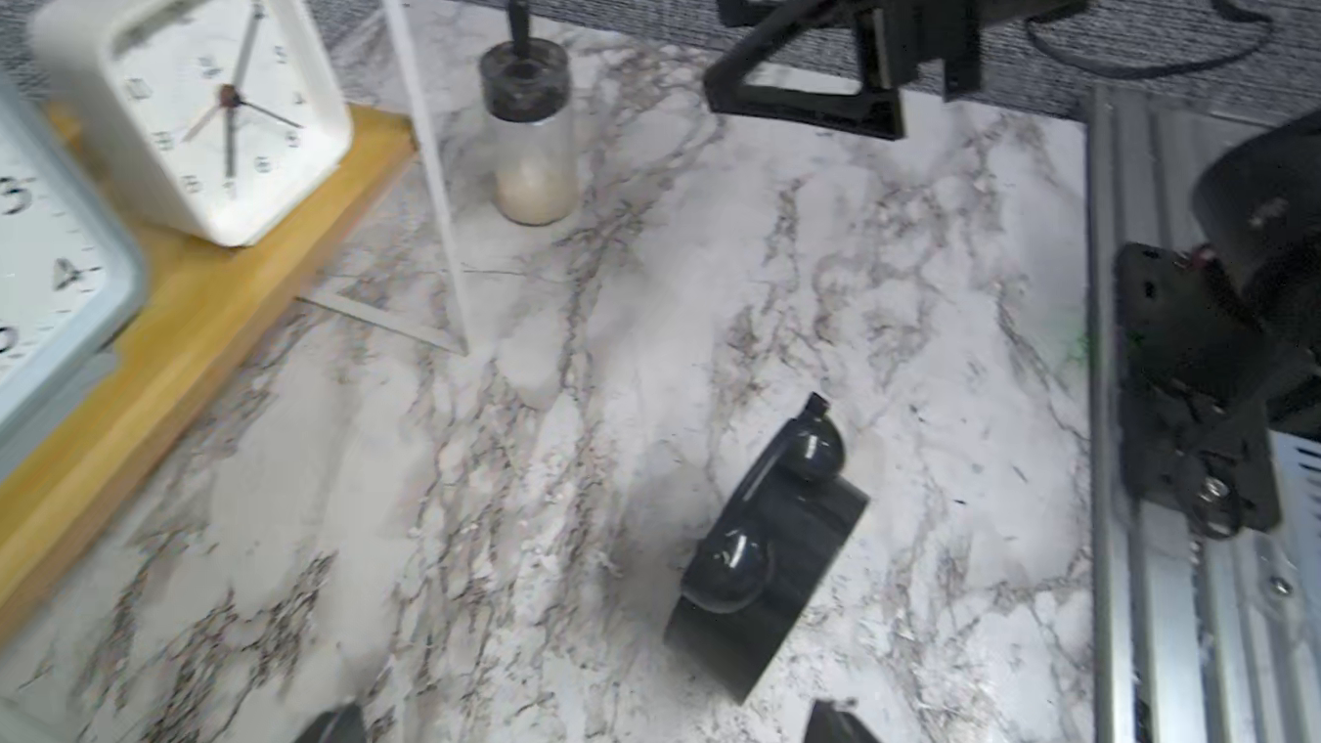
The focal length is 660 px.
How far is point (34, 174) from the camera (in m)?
0.210
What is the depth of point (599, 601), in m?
0.342
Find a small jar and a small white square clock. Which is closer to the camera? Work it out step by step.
Small jar: at (527, 64), depth ≈ 43.5 cm
Small white square clock: at (182, 52), depth ≈ 22.5 cm
Compare the depths: 22.5 < 43.5
Answer: small white square clock
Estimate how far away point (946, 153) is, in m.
0.543
